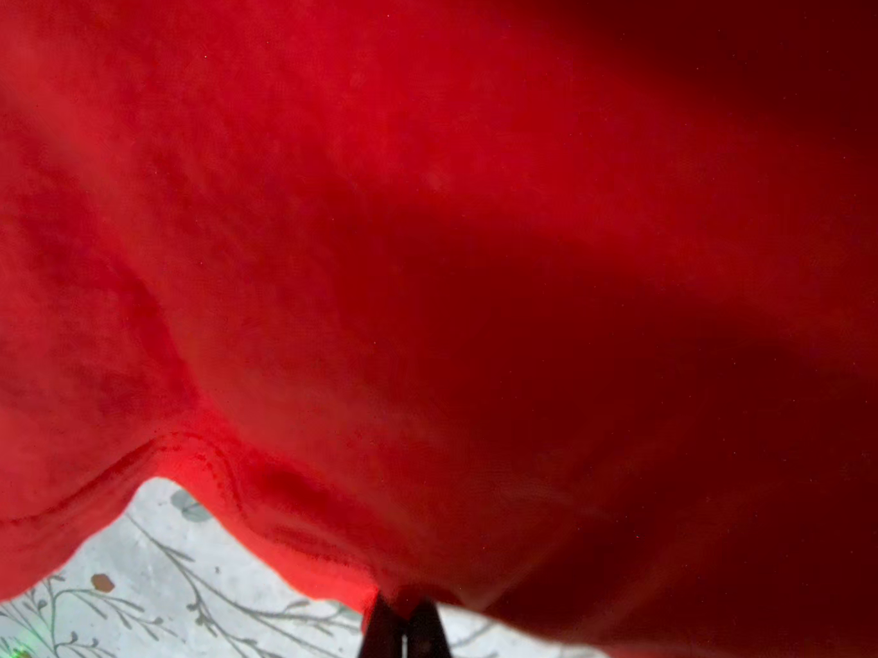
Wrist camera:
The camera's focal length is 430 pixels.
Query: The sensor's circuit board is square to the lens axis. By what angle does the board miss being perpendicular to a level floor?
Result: 66 deg.
